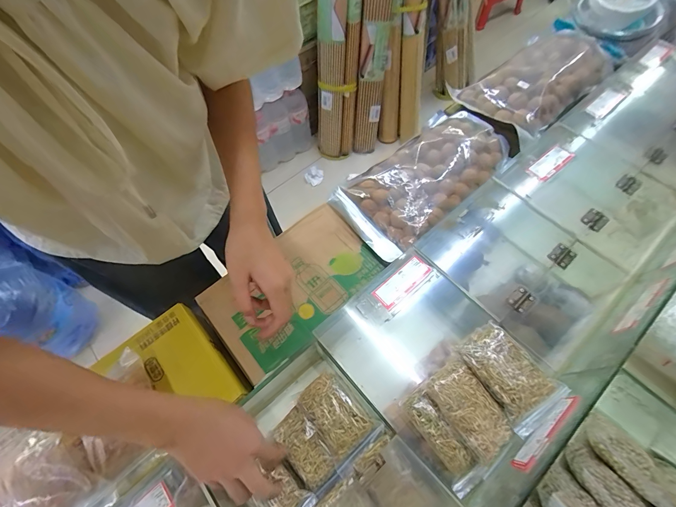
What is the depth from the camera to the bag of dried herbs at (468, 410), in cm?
34.8
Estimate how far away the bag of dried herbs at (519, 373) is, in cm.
35.5
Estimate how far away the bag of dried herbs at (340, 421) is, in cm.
41.3
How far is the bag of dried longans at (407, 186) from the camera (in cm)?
59.4
